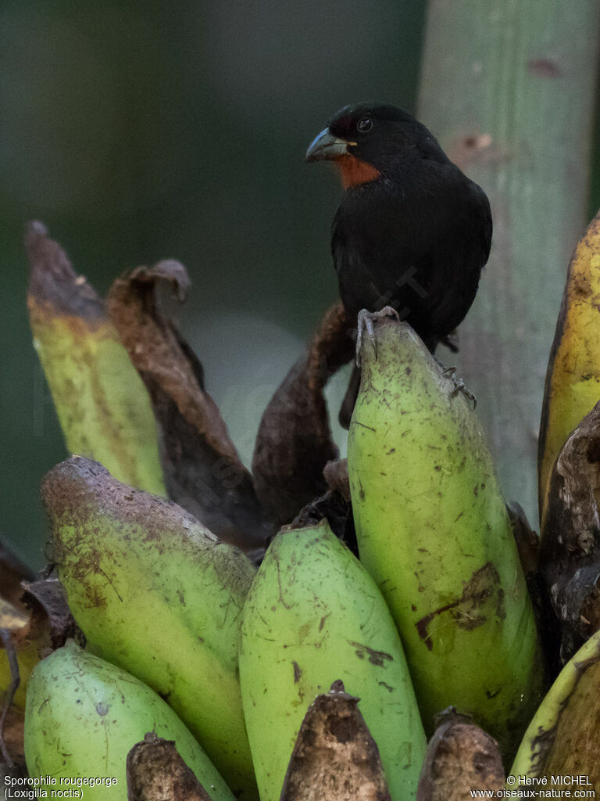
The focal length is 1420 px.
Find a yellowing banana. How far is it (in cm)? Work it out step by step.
Pixel: (441, 539)
Opposite edges: (380, 321), (505, 754)
Apparent size = sqrt((505 - 380)**2 + (754 - 321)**2) = 451 px
Real size ~ 10.5 cm
Distance = focal length * real size / apparent size = 1420 * 10.5 / 451 = 33.1 cm
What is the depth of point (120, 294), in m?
0.442
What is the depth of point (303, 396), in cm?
40.9
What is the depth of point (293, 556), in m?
0.328
